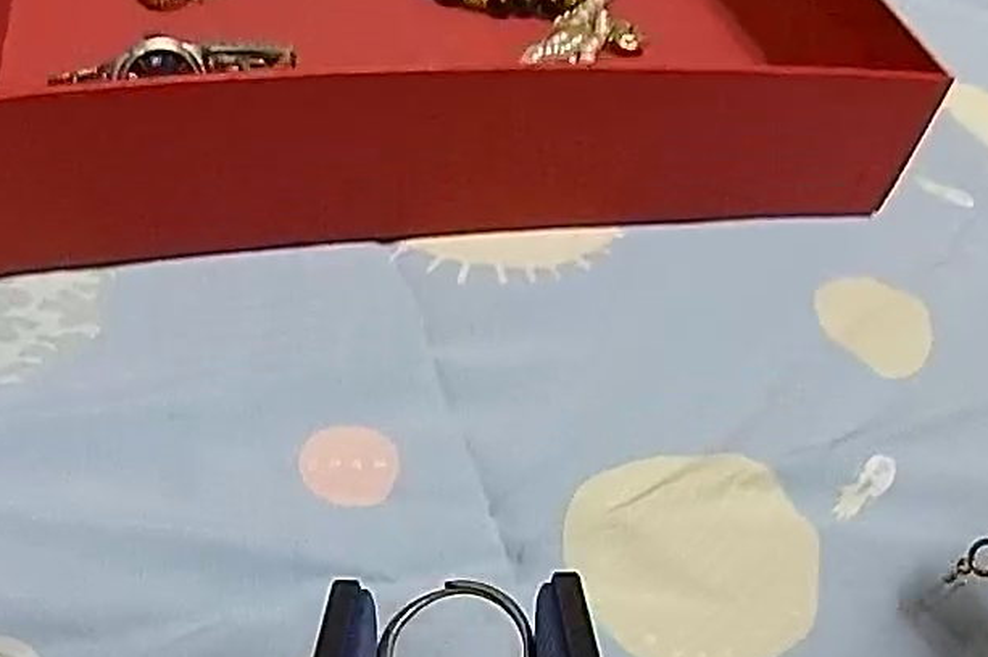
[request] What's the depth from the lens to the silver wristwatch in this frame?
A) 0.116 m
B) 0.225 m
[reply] B
